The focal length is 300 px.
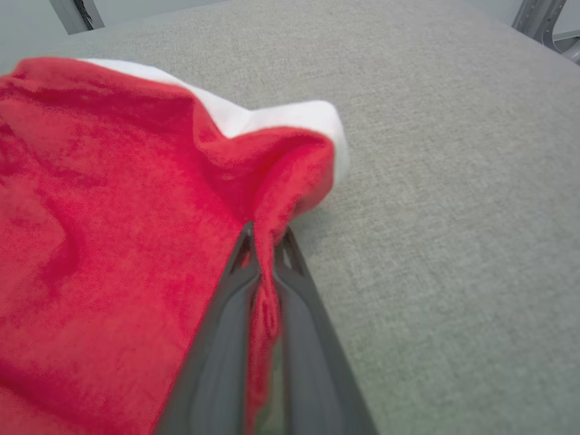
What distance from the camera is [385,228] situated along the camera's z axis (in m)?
0.123

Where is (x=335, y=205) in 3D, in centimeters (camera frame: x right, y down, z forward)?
(2.0, -0.5, 13.0)

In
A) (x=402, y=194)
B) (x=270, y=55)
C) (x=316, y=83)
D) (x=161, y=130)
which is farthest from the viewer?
(x=270, y=55)

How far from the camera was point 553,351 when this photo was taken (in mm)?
97

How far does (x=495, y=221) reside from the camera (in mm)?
124

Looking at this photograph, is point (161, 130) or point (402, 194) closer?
point (161, 130)

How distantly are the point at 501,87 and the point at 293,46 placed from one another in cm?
13.5

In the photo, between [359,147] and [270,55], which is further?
[270,55]

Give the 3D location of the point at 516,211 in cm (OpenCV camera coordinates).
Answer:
(9.4, -0.3, 12.7)

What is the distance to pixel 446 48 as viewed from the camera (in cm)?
20.7

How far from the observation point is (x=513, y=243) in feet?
0.388

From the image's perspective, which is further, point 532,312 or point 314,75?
point 314,75

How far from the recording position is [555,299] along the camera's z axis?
10.6cm

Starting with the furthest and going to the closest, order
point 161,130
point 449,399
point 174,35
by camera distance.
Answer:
point 174,35, point 161,130, point 449,399

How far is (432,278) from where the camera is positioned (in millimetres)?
111

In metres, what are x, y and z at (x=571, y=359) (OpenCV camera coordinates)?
(0.089, 0.045, 0.095)

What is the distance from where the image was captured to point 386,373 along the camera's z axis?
9.5 cm

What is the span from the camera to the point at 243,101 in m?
0.173

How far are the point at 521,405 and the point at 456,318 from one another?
0.094ft

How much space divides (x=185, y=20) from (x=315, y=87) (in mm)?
177

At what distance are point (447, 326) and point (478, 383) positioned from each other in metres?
0.018

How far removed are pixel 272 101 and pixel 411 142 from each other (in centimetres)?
7.9
